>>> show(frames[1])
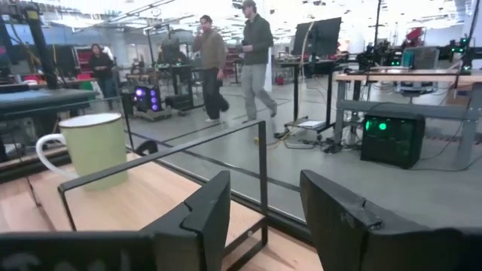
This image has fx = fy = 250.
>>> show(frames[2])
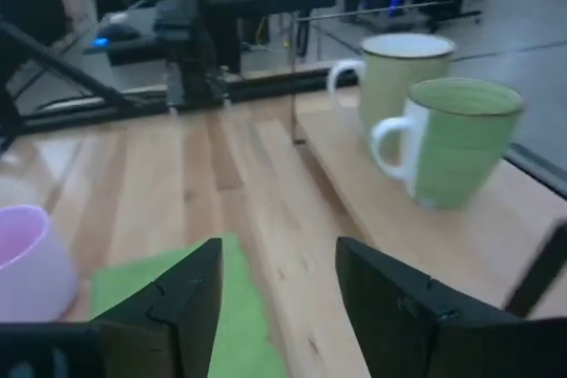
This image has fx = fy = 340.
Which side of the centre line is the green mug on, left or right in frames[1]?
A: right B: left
B: left
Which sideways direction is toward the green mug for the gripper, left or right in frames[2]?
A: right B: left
A: right
